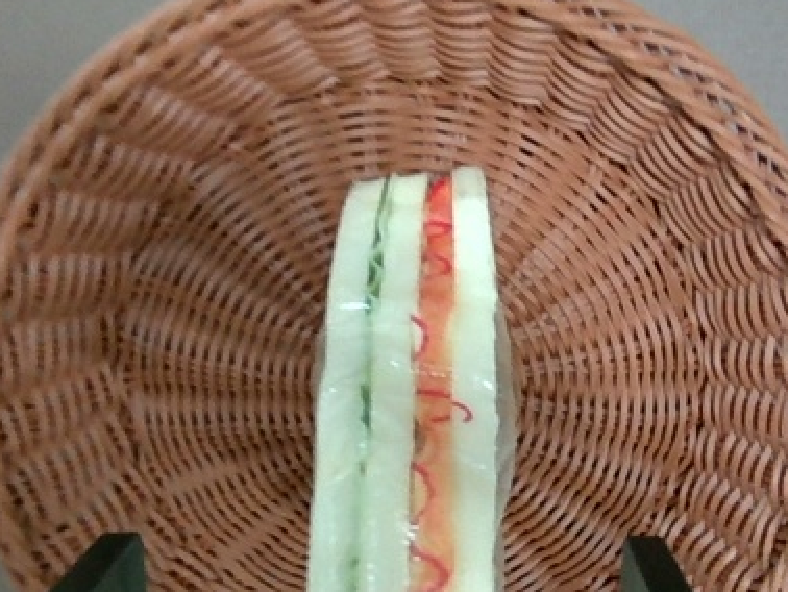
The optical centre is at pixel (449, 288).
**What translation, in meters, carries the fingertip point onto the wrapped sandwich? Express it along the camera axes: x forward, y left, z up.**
[0.048, 0.000, 0.011]

